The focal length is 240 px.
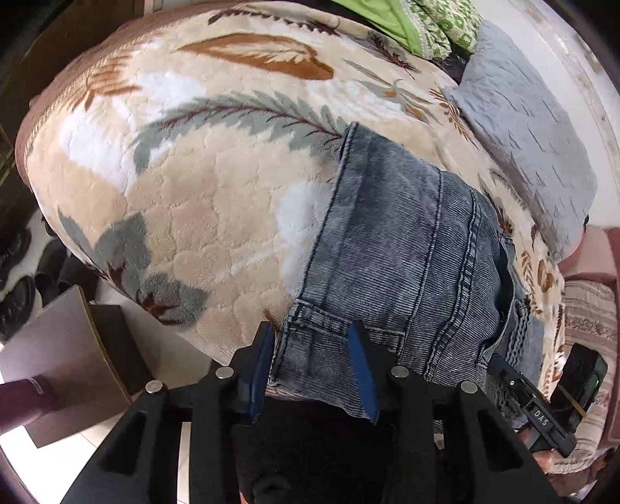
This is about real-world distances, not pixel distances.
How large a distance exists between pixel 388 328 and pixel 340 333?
2.7 cm

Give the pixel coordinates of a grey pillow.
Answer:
(523,128)

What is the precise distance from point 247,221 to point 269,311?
0.171 ft

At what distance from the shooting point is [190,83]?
5.08 inches

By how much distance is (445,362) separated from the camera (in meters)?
0.124

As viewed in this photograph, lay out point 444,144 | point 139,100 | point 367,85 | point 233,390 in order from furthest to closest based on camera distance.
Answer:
point 444,144
point 367,85
point 139,100
point 233,390

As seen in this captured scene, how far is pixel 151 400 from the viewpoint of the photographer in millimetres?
59

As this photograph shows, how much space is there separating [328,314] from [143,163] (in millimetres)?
144

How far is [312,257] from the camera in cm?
12.1

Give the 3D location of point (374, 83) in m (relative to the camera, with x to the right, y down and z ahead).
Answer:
(0.085, -0.238, 0.235)

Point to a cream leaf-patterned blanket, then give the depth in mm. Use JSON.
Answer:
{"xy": [186, 186], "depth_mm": 121}

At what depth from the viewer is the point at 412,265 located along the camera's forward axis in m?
0.124

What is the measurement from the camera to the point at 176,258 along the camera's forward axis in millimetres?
118

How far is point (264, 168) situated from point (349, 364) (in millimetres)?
126

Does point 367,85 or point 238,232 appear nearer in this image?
point 238,232

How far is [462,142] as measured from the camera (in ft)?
1.010

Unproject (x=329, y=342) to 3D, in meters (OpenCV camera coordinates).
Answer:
(0.011, 0.040, 0.121)

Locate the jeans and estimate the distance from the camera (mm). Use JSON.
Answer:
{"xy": [403, 248], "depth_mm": 124}

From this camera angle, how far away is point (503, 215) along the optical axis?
313 millimetres

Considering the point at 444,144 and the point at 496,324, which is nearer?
the point at 496,324
